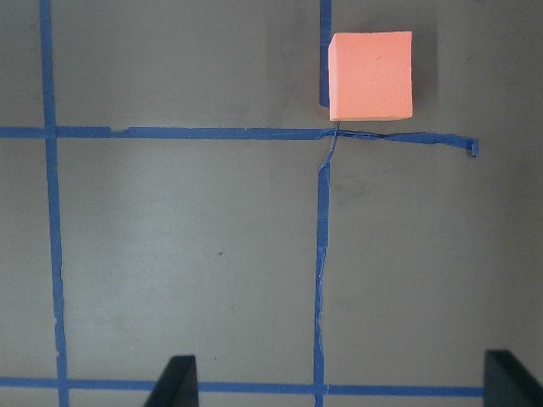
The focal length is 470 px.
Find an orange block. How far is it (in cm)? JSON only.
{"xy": [368, 65], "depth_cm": 35.0}
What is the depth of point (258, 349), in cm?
44.4
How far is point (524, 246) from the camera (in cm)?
42.8
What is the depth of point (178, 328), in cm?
44.3
